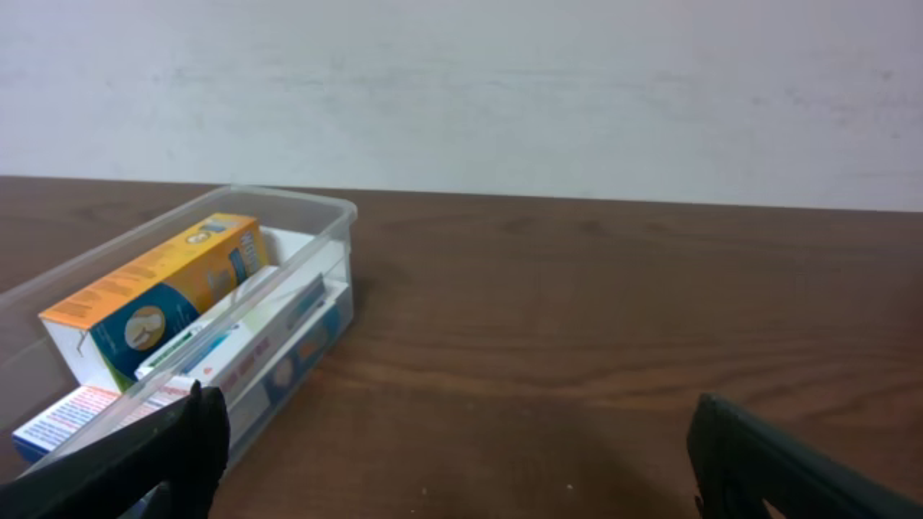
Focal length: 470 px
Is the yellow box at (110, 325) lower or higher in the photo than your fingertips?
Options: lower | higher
higher
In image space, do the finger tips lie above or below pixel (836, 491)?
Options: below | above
above
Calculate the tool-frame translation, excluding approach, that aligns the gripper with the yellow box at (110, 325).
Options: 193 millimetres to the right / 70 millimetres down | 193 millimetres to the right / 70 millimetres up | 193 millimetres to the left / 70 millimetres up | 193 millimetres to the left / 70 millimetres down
193 millimetres to the left / 70 millimetres down
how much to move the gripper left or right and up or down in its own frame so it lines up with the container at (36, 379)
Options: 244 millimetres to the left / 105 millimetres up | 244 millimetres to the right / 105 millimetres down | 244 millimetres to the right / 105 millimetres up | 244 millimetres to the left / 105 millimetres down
244 millimetres to the left / 105 millimetres down
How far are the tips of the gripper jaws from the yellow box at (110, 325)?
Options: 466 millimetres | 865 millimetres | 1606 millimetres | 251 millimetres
251 millimetres
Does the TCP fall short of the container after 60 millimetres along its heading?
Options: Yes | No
Yes
